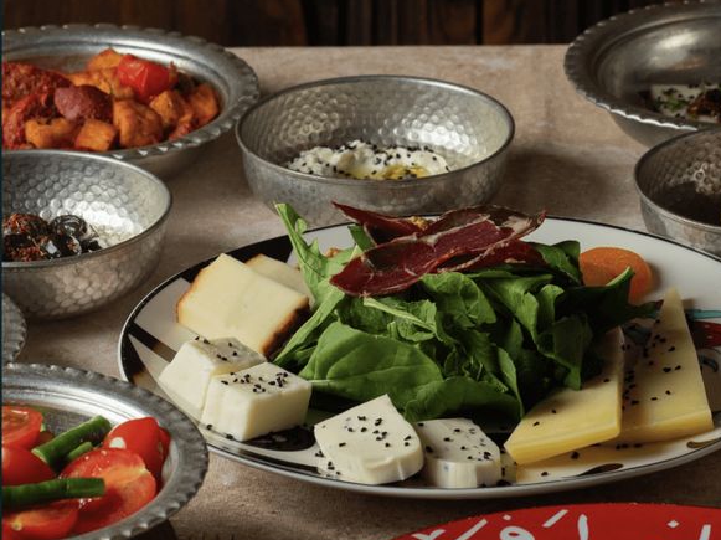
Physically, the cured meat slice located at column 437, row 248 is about 91 millimetres in length.
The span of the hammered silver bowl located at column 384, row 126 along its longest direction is 140 millimetres.
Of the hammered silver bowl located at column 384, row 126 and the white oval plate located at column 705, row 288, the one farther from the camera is the hammered silver bowl.
